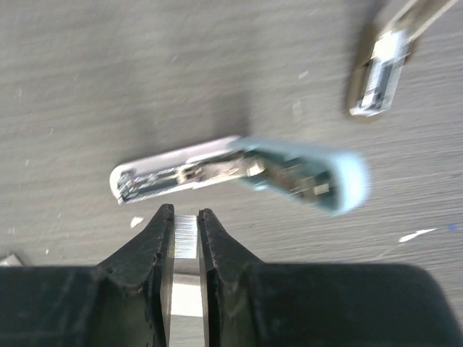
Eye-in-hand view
Input: Give me the depth of the ribbed silvery staple strip at (x=184, y=225). Report lengths in meters. No need to be exact. Return JSON.
Output: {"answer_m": 0.14}
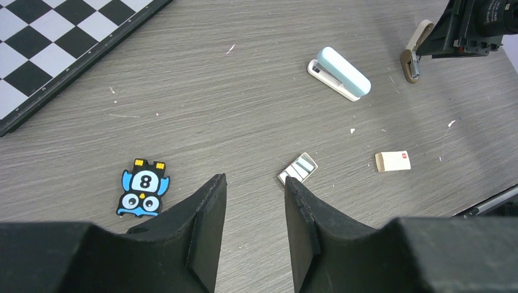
Input: Give me the depth of the stapler at (x=331, y=69). Report lengths in meters. No need to be exact. Return JSON.
Output: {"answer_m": 0.42}
